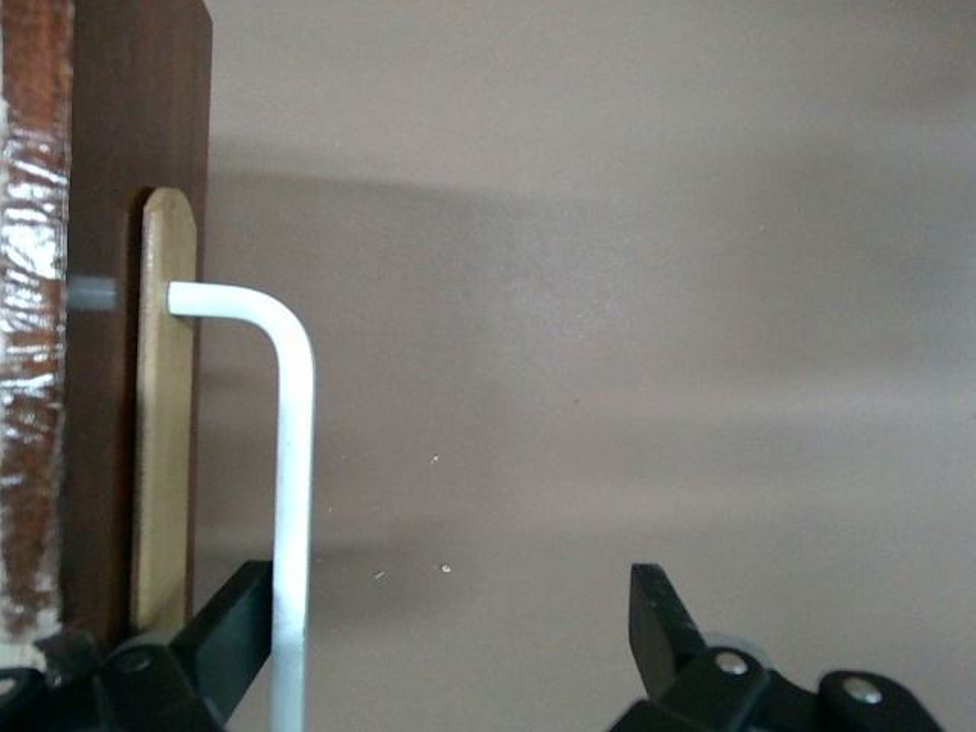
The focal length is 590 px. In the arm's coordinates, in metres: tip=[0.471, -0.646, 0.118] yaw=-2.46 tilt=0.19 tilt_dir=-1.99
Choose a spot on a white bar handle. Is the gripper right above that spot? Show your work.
White bar handle: at (191, 298)
Where the gripper would land: (428, 500)
Error right in the image ~ -0.060 m
Error up in the image ~ 0.080 m
Image right, in the arm's axes = (cos(yaw), sin(yaw)) = (cos(-2.46), sin(-2.46)) = (-0.777, -0.630)
Image up, in the arm's axes = (-sin(yaw), cos(yaw)) = (0.630, -0.777)
Move = error right * image right + error up * image up = -0.060 * (-0.777, -0.630) + 0.080 * (0.630, -0.777) = (0.097, -0.024) m
Target = tip + move = (0.471, -0.646) + (0.097, -0.024) = (0.568, -0.670) m
Length of the move = sqrt(0.097**2 + (-0.024)**2) = 0.100 m
Lined up (within 0.02 m)? 0.100 >= 0.02, so no
